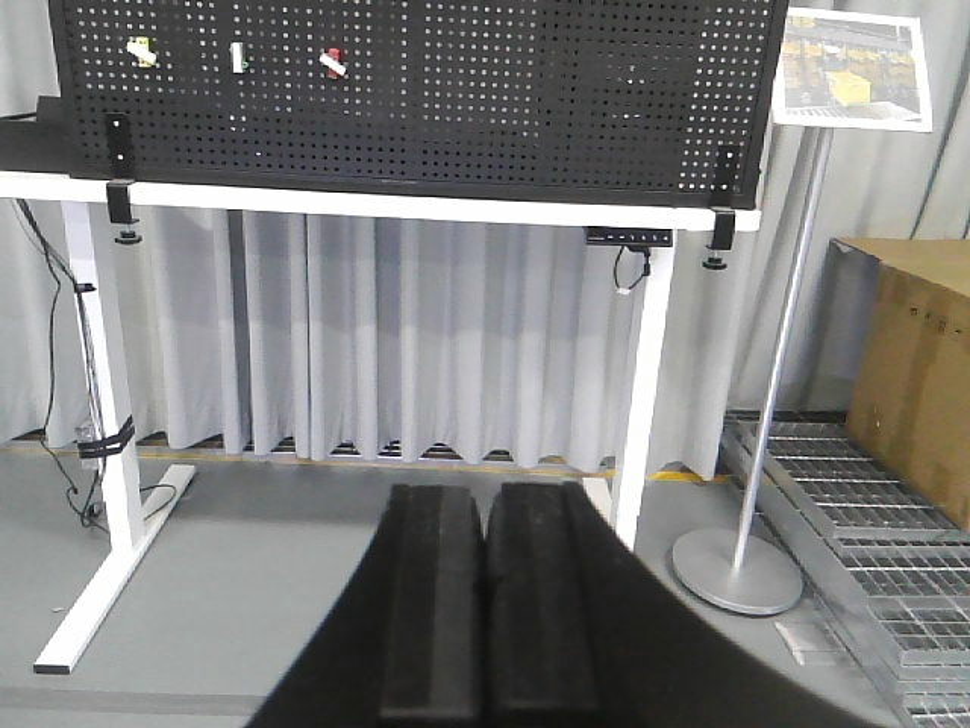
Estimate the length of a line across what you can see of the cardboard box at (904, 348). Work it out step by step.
Real span ≈ 60.3 cm
Endpoints: (904, 241), (904, 478)
Span in pixels = 478 - 241 = 237 px
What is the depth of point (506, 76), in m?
1.05
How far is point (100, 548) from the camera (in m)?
1.64
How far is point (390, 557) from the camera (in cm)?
9.3
